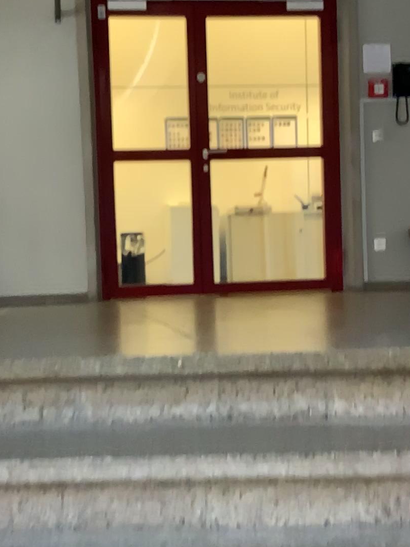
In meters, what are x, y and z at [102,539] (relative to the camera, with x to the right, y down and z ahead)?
(-0.20, 0.53, 1.60)

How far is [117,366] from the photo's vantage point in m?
1.99

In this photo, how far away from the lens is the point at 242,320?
2.52 m

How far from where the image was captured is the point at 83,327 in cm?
271

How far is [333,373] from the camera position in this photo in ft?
6.64

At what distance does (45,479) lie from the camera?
1719 millimetres

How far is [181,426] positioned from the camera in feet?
6.37

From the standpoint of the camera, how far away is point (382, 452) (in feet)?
5.83

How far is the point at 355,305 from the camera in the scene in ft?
8.40

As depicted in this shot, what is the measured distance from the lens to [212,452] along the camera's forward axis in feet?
5.88
